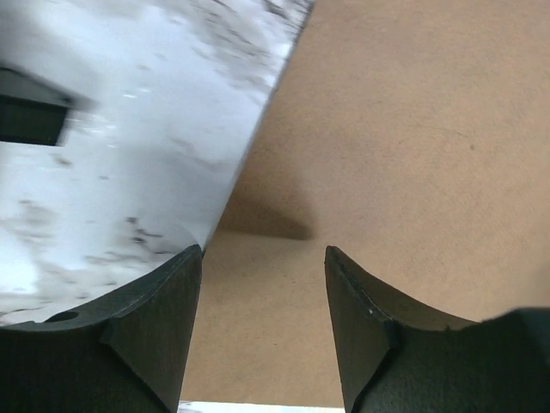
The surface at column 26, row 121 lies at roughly 8.8 centimetres from the camera.
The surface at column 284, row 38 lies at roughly 11.5 centimetres from the camera.
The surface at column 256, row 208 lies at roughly 14.6 centimetres from the camera.
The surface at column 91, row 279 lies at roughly 14.6 centimetres from the camera.
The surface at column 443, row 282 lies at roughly 20.1 centimetres from the camera.
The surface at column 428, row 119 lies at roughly 14.3 centimetres from the camera.
